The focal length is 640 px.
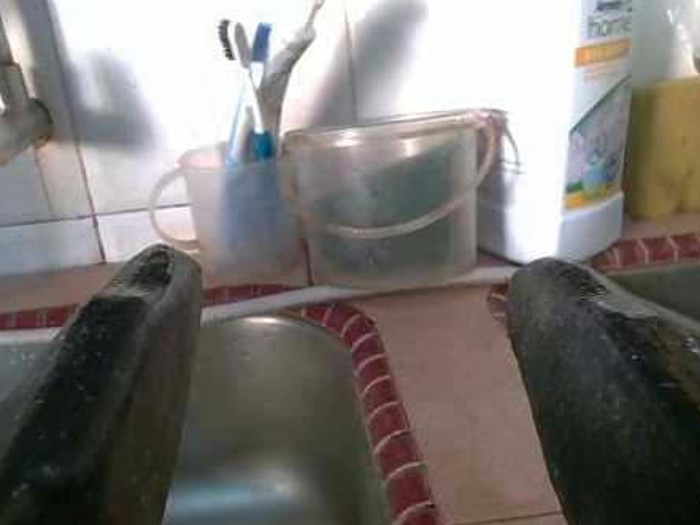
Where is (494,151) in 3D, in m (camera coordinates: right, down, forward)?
(0.086, -0.067, 0.387)

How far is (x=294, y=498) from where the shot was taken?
41.2 centimetres

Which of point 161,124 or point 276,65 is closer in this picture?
point 276,65

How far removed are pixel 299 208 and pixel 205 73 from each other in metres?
0.123

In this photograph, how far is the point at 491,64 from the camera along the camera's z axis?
1.247 feet

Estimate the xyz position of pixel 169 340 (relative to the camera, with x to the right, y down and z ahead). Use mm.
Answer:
(-22, 9, 75)

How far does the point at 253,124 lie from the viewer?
0.367 meters

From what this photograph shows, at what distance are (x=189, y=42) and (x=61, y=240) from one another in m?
0.172

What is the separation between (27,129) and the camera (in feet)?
1.218

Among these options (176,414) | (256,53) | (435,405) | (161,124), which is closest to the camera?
(176,414)

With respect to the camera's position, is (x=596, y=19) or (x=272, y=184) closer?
(x=596, y=19)

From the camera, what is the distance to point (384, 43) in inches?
16.85

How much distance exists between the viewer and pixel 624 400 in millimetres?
70

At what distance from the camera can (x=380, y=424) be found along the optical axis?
285 millimetres

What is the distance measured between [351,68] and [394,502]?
0.955ft

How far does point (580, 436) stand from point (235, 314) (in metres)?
0.324

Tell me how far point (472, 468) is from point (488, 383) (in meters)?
0.057

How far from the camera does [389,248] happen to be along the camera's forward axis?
0.359 meters

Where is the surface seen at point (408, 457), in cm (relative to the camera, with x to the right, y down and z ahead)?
(2.3, 7.8, 26.0)

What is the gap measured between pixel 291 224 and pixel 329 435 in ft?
0.441

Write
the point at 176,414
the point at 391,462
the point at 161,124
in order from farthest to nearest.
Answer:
the point at 161,124, the point at 391,462, the point at 176,414

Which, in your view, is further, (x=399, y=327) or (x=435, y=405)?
(x=399, y=327)

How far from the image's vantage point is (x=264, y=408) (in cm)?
40.7
